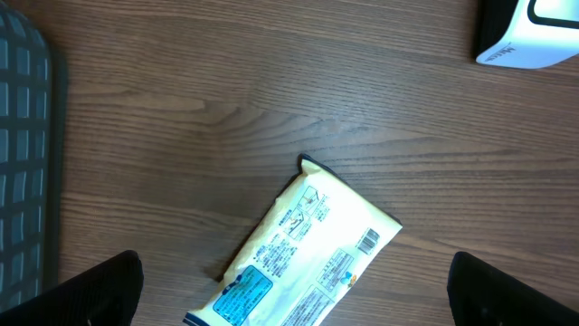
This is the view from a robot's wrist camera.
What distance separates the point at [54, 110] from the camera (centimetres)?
29.7 centimetres

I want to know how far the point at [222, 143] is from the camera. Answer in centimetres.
33.3 centimetres

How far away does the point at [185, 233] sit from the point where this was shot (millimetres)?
338 millimetres

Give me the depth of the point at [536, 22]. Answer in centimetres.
27.4 centimetres

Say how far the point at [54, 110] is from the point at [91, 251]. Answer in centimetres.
16.0 centimetres

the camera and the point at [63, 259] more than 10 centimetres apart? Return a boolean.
true

